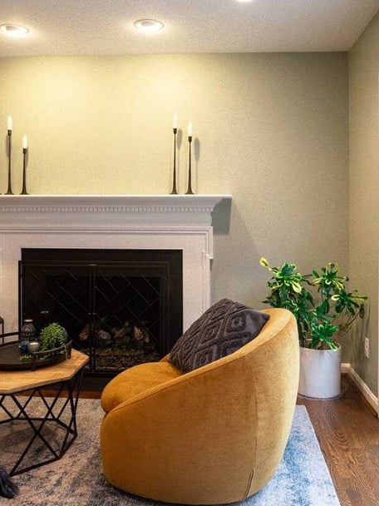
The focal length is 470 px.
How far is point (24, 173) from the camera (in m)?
3.582
